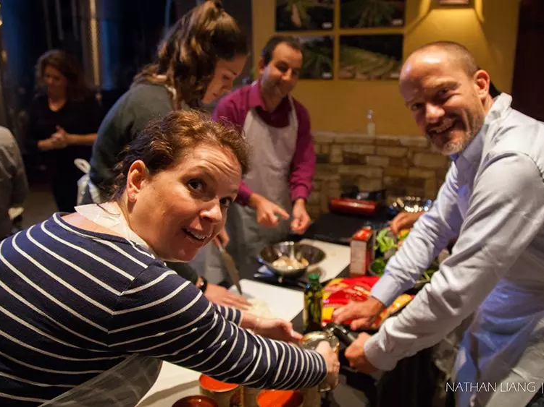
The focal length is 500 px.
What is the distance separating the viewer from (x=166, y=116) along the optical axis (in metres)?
1.09

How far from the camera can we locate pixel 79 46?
5.32m

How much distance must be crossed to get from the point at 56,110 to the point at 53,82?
195 millimetres

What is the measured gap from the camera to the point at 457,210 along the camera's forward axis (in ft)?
5.69

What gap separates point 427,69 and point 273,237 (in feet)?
4.71

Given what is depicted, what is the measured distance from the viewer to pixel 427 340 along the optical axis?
53.8 inches

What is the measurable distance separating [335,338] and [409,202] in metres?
1.86

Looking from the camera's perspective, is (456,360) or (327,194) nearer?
(456,360)

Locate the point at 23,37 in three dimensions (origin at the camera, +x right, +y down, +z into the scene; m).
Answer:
(-2.62, -1.76, 5.36)

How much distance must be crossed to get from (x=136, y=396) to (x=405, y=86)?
3.60 feet

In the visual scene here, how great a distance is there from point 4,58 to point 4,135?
360 centimetres

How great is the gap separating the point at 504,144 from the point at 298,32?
388 cm

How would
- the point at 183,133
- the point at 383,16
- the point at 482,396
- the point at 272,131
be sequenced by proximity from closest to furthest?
1. the point at 183,133
2. the point at 482,396
3. the point at 272,131
4. the point at 383,16

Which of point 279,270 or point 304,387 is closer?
point 304,387

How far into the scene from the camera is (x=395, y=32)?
4.42 meters

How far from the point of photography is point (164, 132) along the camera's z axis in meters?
1.00

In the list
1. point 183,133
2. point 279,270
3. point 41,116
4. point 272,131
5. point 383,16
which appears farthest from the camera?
point 383,16

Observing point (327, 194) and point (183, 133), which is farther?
point (327, 194)

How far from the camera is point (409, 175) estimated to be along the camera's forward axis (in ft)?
15.2

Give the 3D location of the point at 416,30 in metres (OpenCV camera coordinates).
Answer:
(1.28, -1.54, 4.36)

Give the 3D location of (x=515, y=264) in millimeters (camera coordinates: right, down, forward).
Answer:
(668, 167, 1339)

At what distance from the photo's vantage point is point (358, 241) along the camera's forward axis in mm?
1969

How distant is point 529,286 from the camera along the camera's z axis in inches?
52.4
